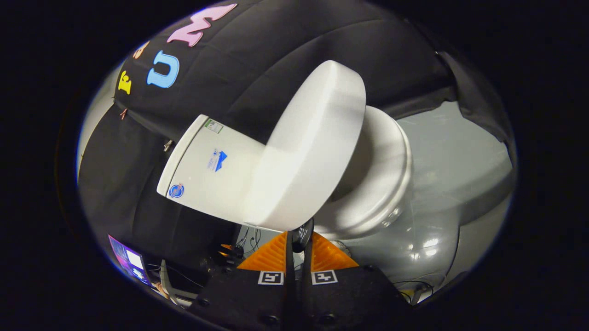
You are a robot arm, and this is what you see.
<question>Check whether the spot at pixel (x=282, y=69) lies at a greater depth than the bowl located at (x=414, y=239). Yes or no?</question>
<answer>yes</answer>
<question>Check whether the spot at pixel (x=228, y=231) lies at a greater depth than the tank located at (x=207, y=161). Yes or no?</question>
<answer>yes</answer>
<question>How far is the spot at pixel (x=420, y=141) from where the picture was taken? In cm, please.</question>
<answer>Close to 39.5 cm.</answer>
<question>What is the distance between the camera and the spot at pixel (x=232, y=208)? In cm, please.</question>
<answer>Maybe 43.1 cm.</answer>
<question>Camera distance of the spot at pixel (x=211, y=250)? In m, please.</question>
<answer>Maybe 0.976 m.</answer>
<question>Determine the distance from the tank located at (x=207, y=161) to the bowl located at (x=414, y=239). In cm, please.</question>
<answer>Straight line: 68.2 cm.</answer>
